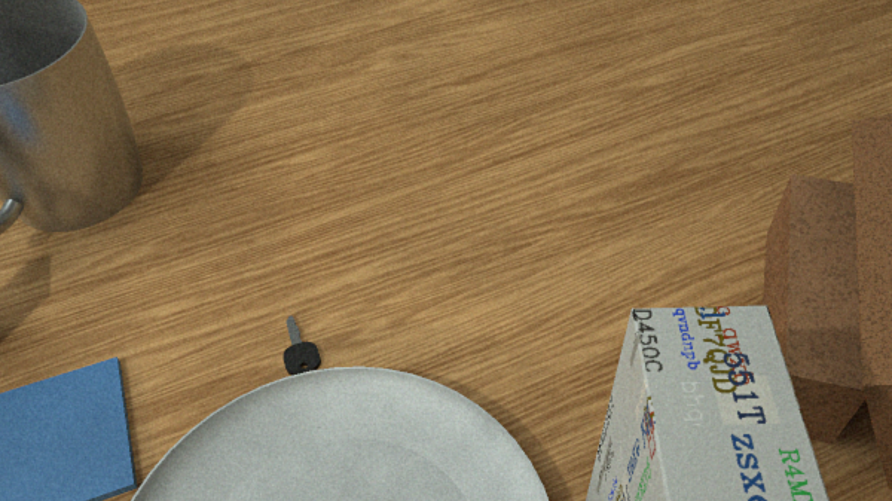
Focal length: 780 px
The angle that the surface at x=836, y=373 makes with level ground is 0°.
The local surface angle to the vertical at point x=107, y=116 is 3°.
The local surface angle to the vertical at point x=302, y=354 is 90°.
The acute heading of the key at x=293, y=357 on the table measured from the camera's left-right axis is 71°.
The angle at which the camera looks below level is 49°.
